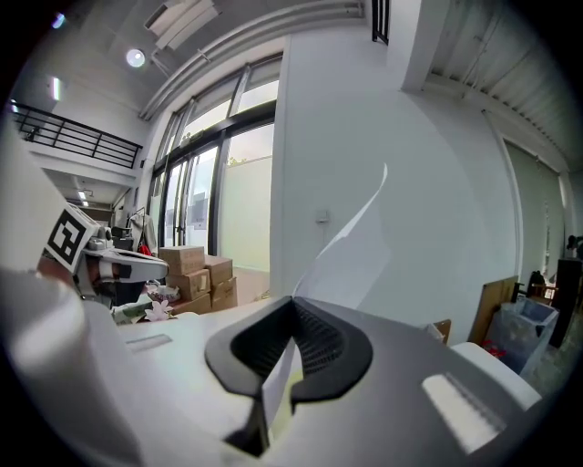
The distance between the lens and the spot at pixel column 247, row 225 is 1462 millimeters.
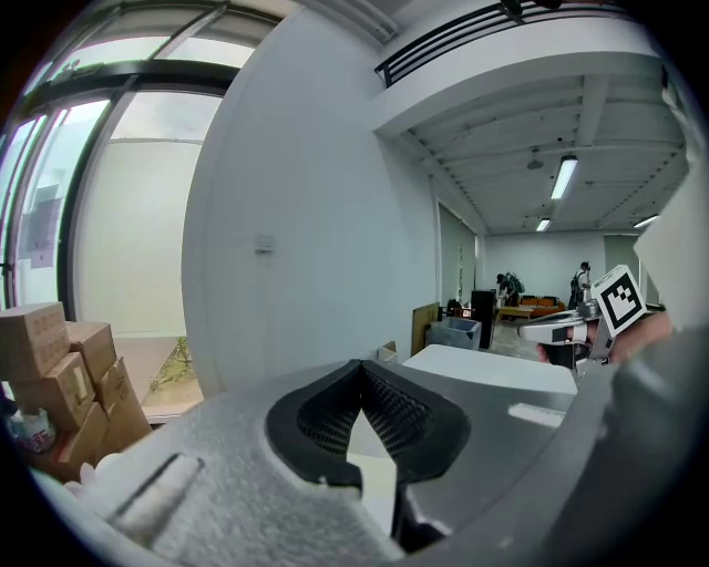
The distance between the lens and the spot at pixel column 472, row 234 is 4102 millimeters.
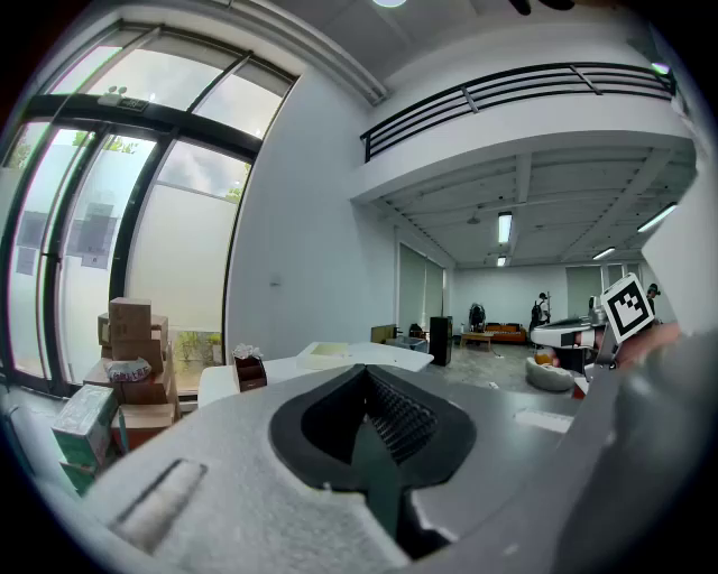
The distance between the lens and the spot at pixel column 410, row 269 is 3607 millimeters.
